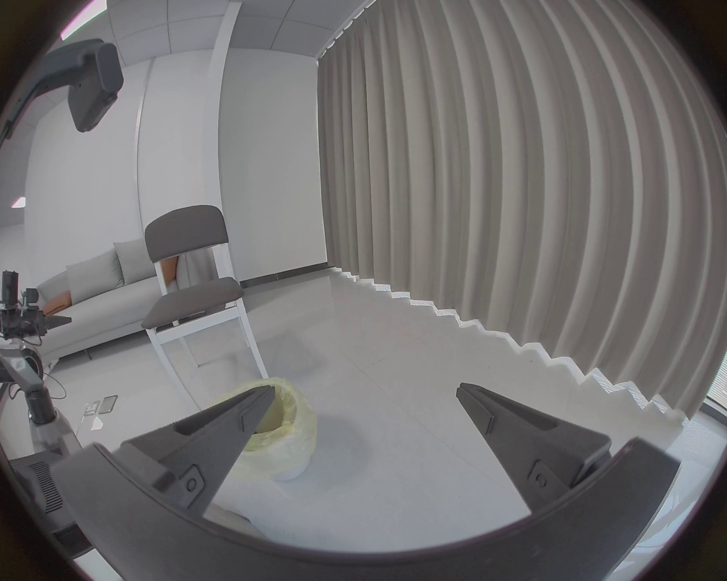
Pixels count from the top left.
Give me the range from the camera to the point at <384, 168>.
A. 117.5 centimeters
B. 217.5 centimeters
A
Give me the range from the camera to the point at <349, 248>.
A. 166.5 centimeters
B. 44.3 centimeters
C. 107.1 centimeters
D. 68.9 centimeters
A
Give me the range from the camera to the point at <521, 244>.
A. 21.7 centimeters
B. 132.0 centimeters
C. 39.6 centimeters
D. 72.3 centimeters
D
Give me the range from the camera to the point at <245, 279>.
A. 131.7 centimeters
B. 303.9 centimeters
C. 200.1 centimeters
C
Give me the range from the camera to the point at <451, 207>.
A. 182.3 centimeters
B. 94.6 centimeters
B
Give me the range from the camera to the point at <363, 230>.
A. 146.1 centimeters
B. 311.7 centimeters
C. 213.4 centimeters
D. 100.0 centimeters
A
